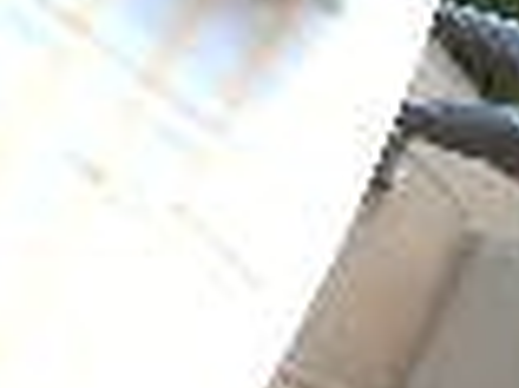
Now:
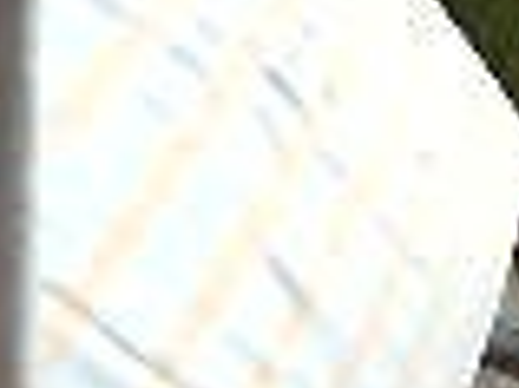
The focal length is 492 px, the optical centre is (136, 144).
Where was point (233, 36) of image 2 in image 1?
out of view
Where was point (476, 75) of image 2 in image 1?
out of view
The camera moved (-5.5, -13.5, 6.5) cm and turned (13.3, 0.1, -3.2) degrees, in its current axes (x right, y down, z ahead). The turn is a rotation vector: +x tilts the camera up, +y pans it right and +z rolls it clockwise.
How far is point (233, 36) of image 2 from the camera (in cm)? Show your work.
Same point in image 1: out of view, so can't triangulate
Depth: about 32.0 cm
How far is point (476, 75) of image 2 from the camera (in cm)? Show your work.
Same point in image 1: out of view, so can't triangulate
Depth: about 42.9 cm
